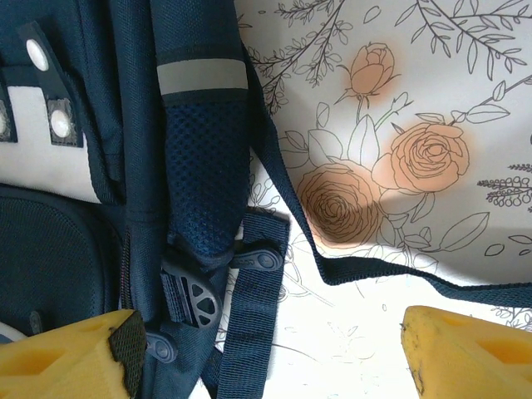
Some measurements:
The gripper's remaining advance to be level with the strap @ [253, 316] is 2.2 inches.
Measured left/right from the fingertips, the strap @ [253, 316] sits 0.3 inches left.
